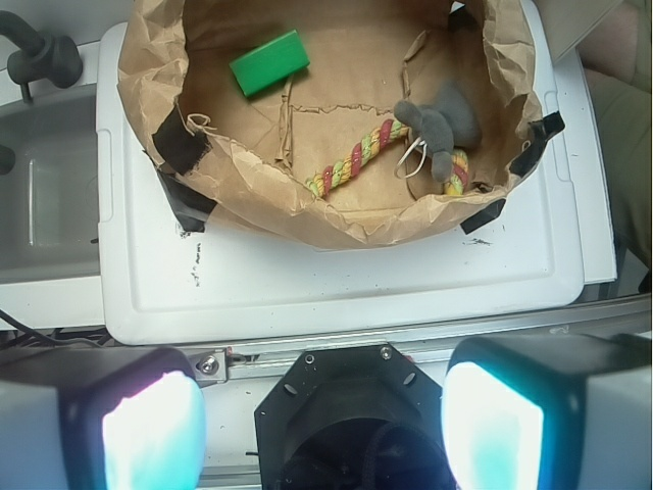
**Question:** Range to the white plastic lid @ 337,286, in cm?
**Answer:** 27.4 cm

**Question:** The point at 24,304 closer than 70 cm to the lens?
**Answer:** Yes

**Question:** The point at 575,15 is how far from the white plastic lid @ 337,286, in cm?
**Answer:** 29.6 cm

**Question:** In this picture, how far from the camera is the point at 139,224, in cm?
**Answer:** 28.1 cm

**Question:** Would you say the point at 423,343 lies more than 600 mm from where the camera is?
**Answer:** No

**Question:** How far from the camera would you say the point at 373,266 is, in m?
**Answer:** 0.275 m

